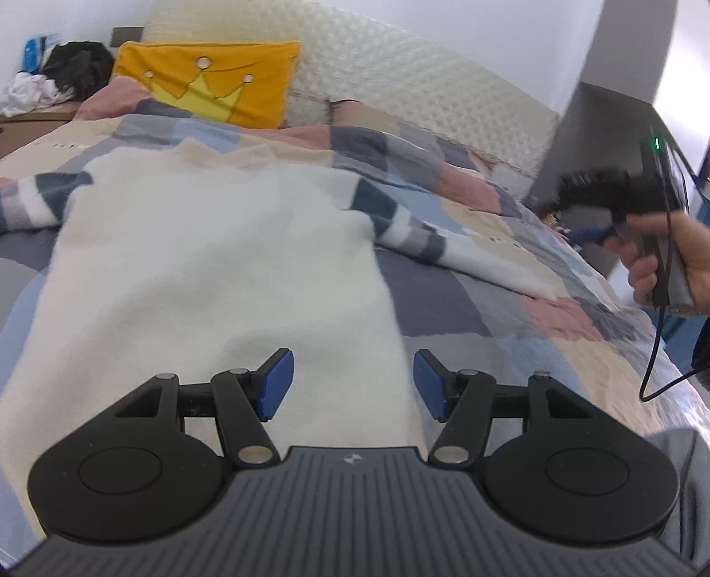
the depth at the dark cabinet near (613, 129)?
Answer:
1.288 metres
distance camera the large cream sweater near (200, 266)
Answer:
0.296 metres
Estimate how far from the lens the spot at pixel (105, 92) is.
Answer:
0.625 metres
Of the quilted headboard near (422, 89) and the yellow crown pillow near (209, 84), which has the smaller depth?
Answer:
the yellow crown pillow
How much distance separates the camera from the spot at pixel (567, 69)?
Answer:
1.168 metres
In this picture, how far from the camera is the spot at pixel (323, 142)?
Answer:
0.880 metres
